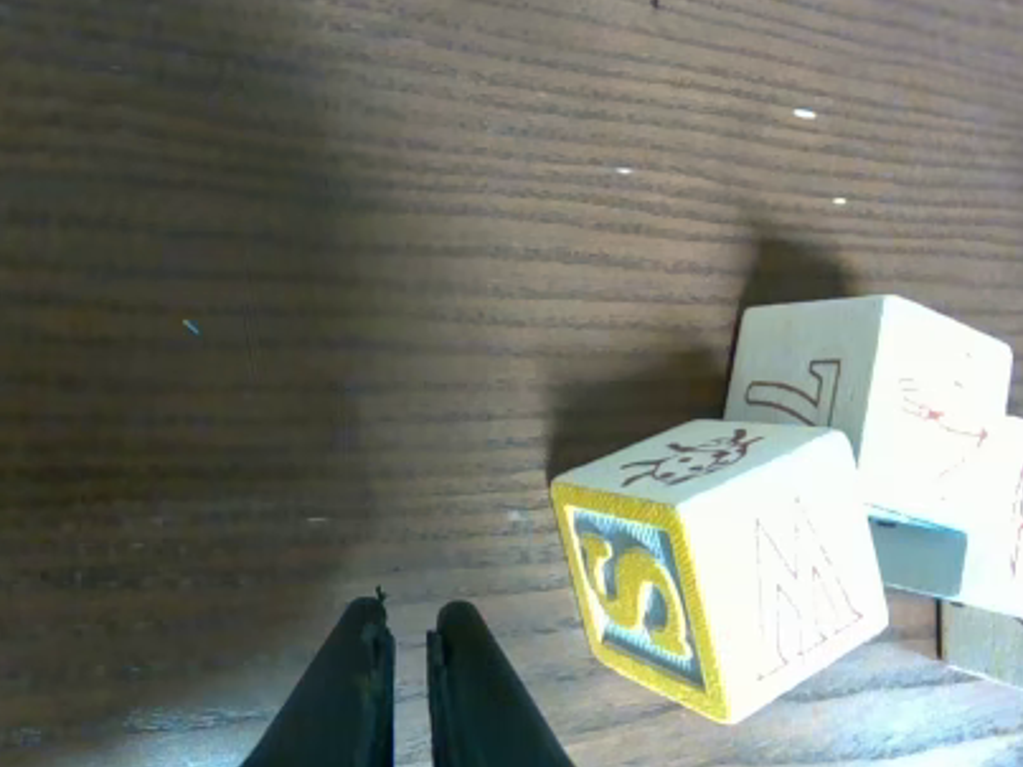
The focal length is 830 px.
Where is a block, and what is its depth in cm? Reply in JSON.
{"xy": [714, 526], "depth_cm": 10.5}
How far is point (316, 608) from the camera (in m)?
0.114
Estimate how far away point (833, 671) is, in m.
0.155
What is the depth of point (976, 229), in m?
0.177
